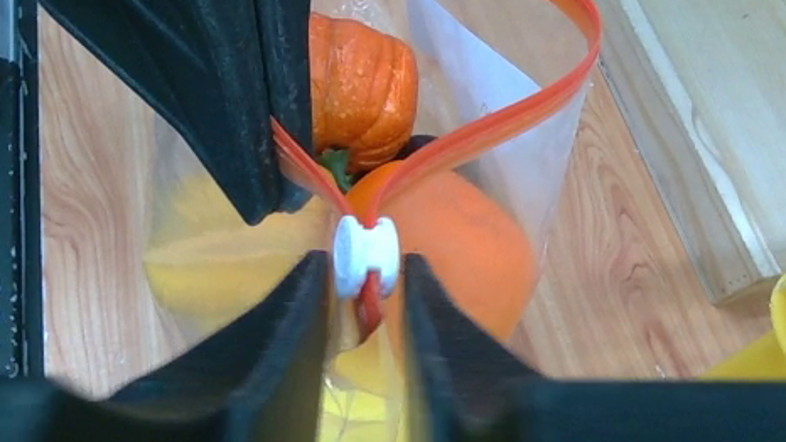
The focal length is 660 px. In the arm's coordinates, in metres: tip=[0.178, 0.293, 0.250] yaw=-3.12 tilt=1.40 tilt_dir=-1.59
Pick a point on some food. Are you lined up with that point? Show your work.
Food: pixel (361, 68)
Spot straight below the gripper: (364, 269)
Gap right in the picture ≈ 0.008 m
Gap up in the picture ≈ 0.113 m
Picture right, in the arm's axes = (cos(yaw), sin(yaw)) = (cos(-3.12), sin(-3.12)) = (-1.000, -0.022)
Picture up, in the arm's axes = (-sin(yaw), cos(yaw)) = (0.022, -1.000)
Move = gap right × picture right + gap up × picture up = 0.008 × (-1.000, -0.022) + 0.113 × (0.022, -1.000) = (-0.006, -0.113) m
New position = tip + move = (0.178, 0.293) + (-0.006, -0.113) = (0.172, 0.180) m
Length of the move = √((-0.006)² + (-0.113)²) = 0.113 m
Lined up (within 0.02 m)? 0.113 ≥ 0.02, so no
